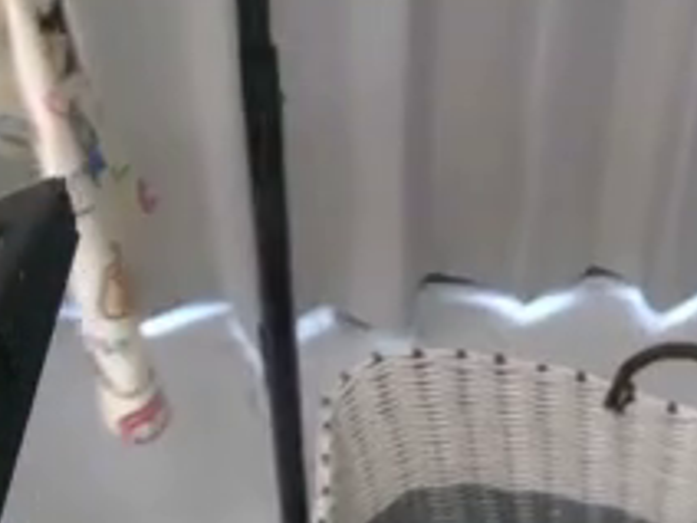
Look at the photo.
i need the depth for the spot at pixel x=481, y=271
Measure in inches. 59.9
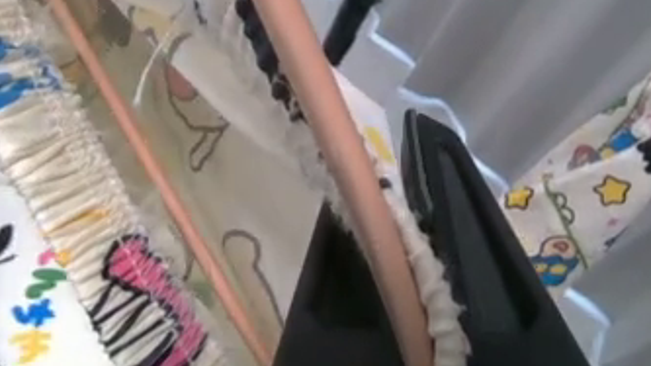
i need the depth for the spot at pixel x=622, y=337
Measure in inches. 54.1
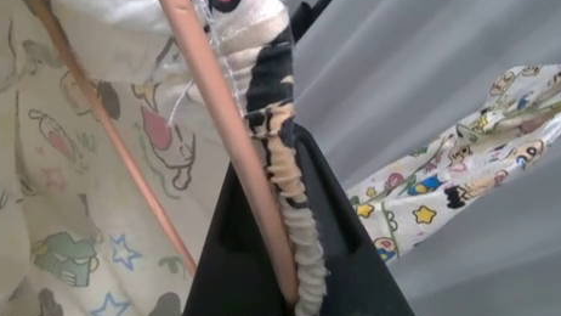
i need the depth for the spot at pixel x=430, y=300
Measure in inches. 53.3
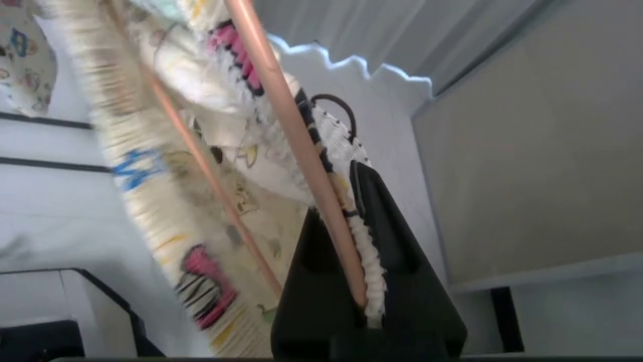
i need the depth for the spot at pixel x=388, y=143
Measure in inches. 56.1
